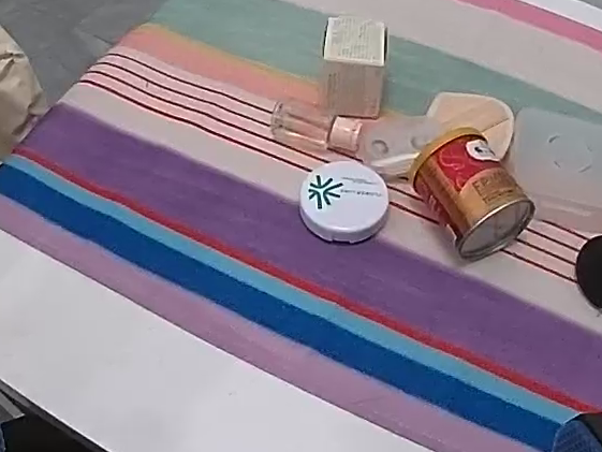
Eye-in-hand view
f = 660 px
I'm about to grab the round white compact at pixel column 344, row 198. How wide is it (cm)? Number only. Answer: 5.6
Report the depth value at the round white compact at pixel column 344, row 198. Give it in cm. Number only. Answer: 41.3
Work out how far the striped cloth is from the camera's viewpoint. Give it in cm. Number only. Answer: 44.5
